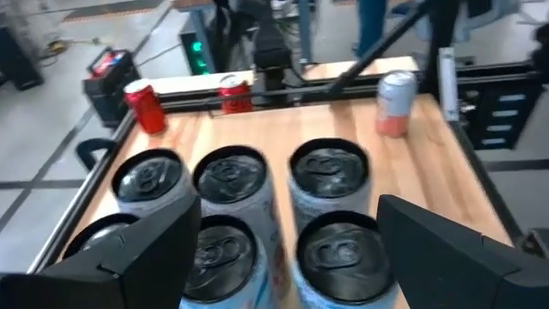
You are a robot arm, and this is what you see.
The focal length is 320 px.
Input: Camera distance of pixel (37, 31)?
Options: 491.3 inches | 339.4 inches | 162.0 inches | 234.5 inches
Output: 162.0 inches
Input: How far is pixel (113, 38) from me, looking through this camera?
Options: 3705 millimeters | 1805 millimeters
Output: 3705 millimeters
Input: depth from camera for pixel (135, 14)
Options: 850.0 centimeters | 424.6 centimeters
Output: 424.6 centimeters
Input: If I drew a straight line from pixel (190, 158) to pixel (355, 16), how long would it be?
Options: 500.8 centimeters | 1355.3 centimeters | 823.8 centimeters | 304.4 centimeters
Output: 304.4 centimeters
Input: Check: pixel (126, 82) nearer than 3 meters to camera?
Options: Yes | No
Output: Yes
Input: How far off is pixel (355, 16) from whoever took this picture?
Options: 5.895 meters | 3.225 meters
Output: 3.225 meters
